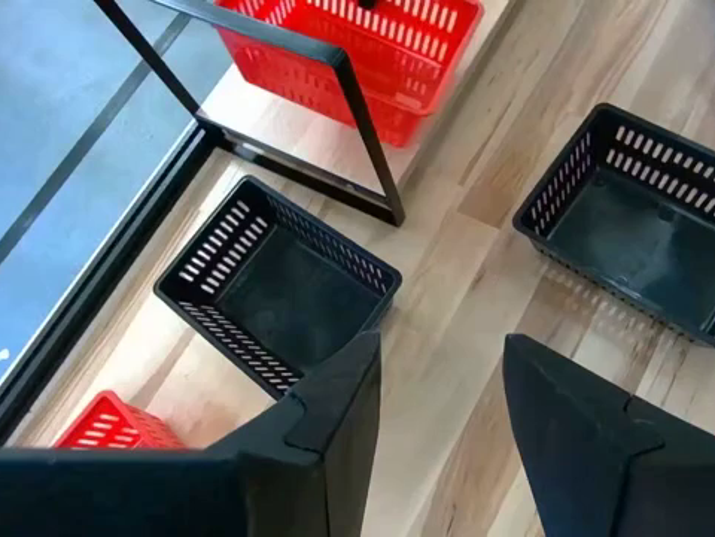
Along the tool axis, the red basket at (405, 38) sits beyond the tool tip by 31.4 cm.
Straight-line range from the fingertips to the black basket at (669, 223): 31.1 cm.
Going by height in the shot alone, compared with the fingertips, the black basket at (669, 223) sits higher.
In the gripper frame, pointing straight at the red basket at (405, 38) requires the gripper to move up.
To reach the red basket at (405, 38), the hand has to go left.
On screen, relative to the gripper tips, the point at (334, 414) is lower.
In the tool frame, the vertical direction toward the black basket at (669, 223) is down.
